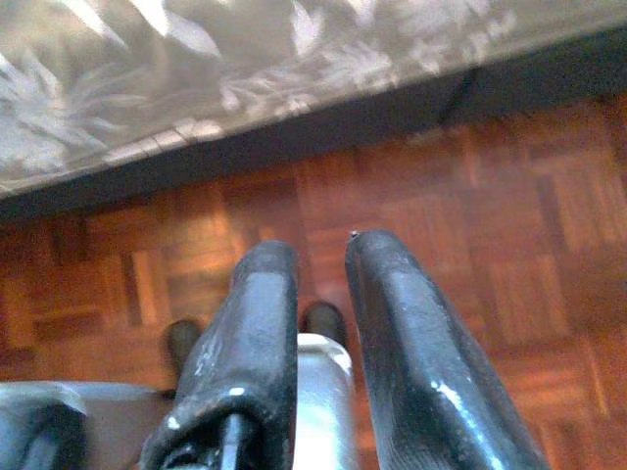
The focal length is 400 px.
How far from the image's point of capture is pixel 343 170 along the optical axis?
69.4 cm

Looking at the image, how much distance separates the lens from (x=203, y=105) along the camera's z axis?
400 millimetres

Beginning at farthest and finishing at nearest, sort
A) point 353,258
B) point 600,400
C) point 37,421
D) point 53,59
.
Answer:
1. point 600,400
2. point 53,59
3. point 37,421
4. point 353,258

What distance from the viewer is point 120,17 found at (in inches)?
11.64

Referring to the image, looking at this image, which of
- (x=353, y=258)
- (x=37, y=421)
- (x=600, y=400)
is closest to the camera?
(x=353, y=258)

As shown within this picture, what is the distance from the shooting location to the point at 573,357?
0.661 m

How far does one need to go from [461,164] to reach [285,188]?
1.032 ft

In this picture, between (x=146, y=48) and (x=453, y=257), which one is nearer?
(x=146, y=48)

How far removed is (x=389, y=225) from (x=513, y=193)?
0.224m

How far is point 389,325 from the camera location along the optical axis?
2.56 inches

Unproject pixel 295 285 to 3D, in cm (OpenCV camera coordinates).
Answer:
(-0.3, 1.0, 7.5)

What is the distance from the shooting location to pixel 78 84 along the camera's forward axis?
35.1 centimetres

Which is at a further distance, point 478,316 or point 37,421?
point 478,316

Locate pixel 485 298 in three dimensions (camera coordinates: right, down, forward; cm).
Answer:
(30.3, 11.7, 67.4)

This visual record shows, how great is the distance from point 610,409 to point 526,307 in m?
0.215

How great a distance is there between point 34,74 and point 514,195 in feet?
2.264

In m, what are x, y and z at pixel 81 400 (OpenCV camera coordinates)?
(-0.180, 0.133, 0.304)

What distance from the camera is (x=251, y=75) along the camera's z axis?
0.368m

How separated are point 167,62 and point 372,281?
13.23 inches

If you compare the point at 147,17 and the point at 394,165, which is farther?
the point at 394,165

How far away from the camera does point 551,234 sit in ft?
2.206

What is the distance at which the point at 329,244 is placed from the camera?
69.5 cm

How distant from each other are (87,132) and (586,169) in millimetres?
765
